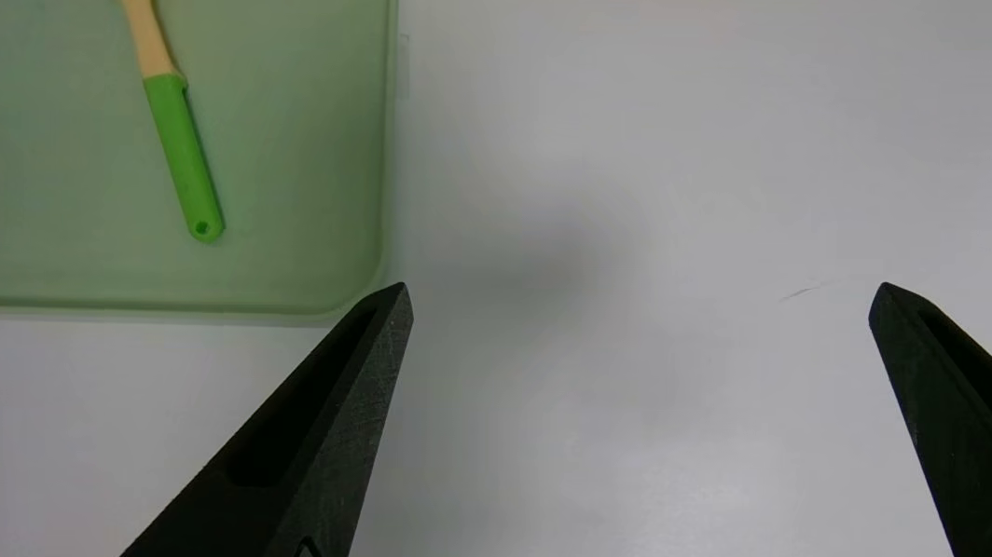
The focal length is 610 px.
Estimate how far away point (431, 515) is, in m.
0.289
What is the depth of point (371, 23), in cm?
28.9
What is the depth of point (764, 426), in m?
0.297
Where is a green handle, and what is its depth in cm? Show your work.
Position in the image: (165, 85)
Edges: (161, 74), (209, 241)
Span in pixels = sqrt((209 - 161)**2 + (241 - 74)**2) = 174 px
True span ~ 7.7 cm
Distance from the camera = focal length * true span / span in pixels = 610 * 7.7 / 174 = 27.0 cm
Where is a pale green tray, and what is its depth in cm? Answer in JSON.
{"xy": [281, 52], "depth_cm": 28.7}
